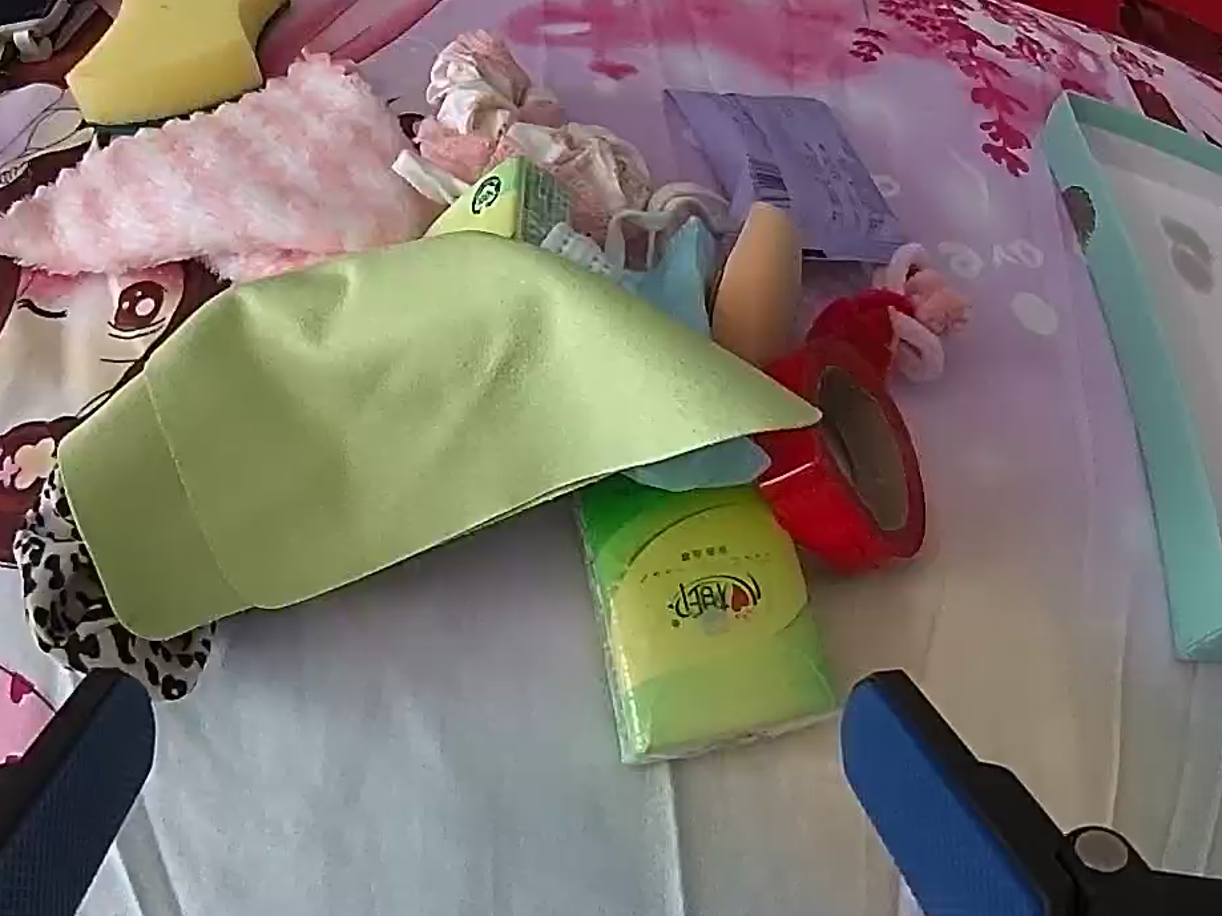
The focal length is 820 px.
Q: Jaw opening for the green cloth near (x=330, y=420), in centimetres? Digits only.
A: 6.3
